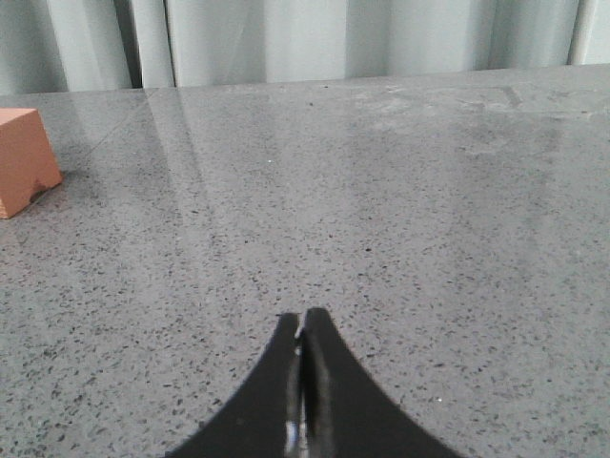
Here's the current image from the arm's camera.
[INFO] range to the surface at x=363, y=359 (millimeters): 201
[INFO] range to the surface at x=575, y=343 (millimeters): 203
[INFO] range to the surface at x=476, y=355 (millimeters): 200
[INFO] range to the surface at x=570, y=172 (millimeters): 347
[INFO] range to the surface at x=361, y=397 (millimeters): 76
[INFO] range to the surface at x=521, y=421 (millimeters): 172
